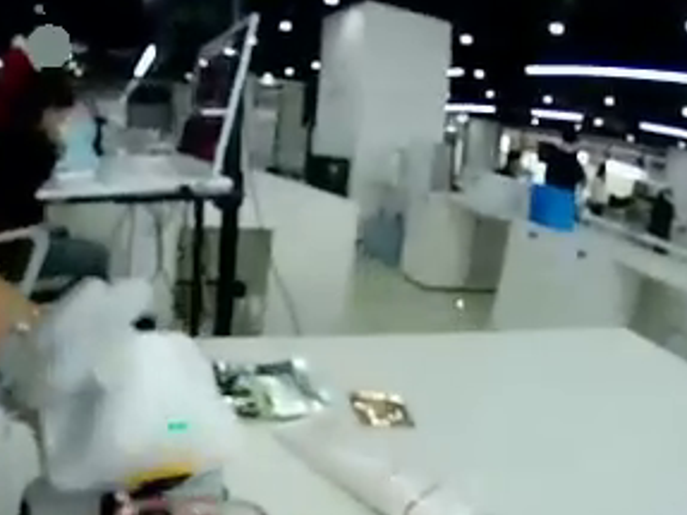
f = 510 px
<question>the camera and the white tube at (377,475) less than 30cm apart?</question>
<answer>No.</answer>
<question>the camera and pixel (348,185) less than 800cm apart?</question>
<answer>Yes.</answer>
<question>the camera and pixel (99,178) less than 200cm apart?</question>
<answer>Yes.</answer>
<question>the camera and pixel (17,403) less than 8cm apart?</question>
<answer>No.</answer>
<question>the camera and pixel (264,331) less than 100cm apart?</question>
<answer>No.</answer>
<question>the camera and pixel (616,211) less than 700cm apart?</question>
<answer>Yes.</answer>
